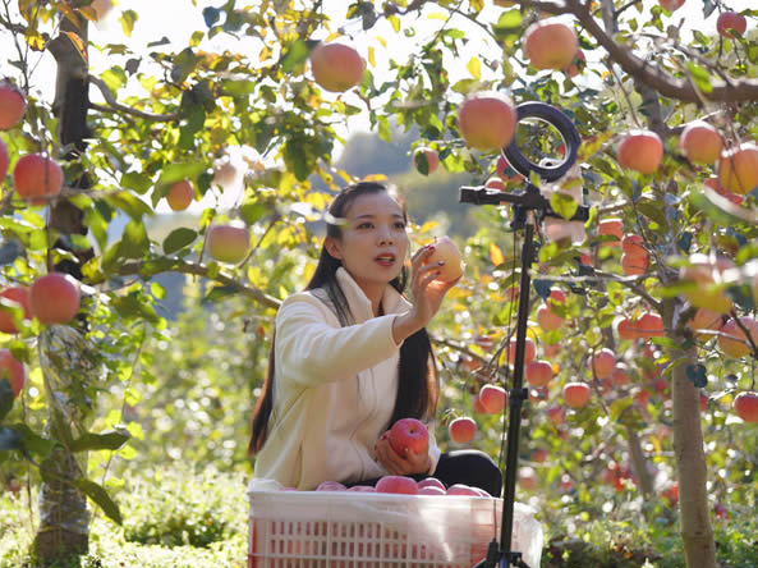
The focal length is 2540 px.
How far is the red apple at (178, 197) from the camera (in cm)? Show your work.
Opposite edges: (180, 180), (180, 211)
Real span: about 5.9 cm
Span in the image = 211 - 180 = 31 px
Distance from the camera = focal length * real span / span in the image = 2540 * 5.9 / 31 = 483.4 cm
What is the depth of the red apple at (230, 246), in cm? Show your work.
Opposite edges: (205, 243), (250, 243)
Real span: about 8.2 cm
Span in the image = 250 - 205 = 45 px
Distance from the camera = focal length * real span / span in the image = 2540 * 8.2 / 45 = 462.8 cm
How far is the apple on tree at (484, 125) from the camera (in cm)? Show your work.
Opposite edges: (487, 91), (487, 151)
Real span: about 10.0 cm
Span in the image = 151 - 91 = 60 px
Distance from the camera = focal length * real span / span in the image = 2540 * 10.0 / 60 = 423.3 cm
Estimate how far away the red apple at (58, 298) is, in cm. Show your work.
Opposite edges: (28, 298), (81, 298)
Real span: about 8.3 cm
Span in the image = 81 - 28 = 53 px
Distance from the camera = focal length * real span / span in the image = 2540 * 8.3 / 53 = 397.8 cm
